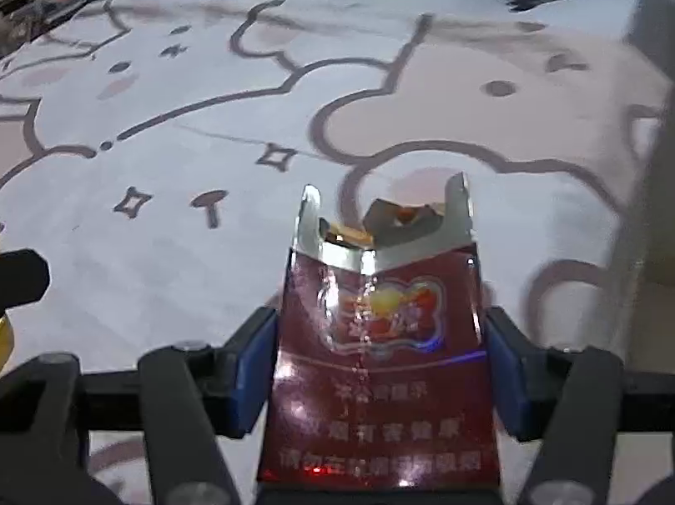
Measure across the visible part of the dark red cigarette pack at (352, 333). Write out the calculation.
True size ≈ 4.1 cm
Opposite edges: (278, 335), (478, 331)
Apparent size = √((478 - 278)² + (335 - 331)²) = 200 px
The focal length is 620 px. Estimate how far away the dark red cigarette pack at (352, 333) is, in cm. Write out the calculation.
Depth = focal length × true size / apparent size = 620 × 4.1 / 200 = 12.7 cm
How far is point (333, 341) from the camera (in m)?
0.126
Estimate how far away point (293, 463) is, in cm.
10.4
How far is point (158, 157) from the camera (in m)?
0.421
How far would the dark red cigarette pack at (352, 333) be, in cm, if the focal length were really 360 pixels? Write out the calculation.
Depth = focal length × true size / apparent size = 360 × 4.1 / 200 = 7.4 cm
